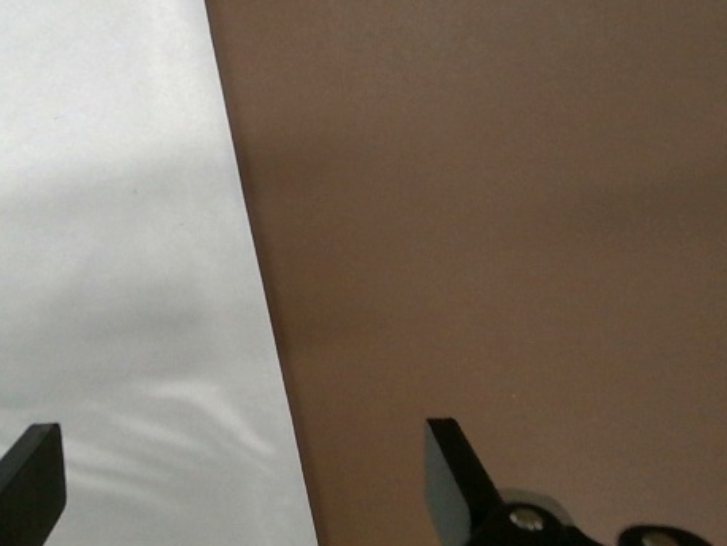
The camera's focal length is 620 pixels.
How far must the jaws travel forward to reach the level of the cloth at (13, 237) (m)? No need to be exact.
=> 0.20 meters.
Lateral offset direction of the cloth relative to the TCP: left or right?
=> Left.
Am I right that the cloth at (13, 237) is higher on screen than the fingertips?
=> Yes.
